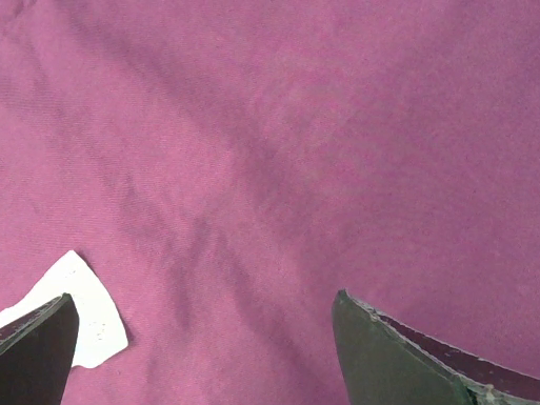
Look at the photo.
lateral correction for the cloth at pixel column 274, row 153 = right
the cloth at pixel column 274, row 153 depth along approach from the jaw tips (cm) = 9
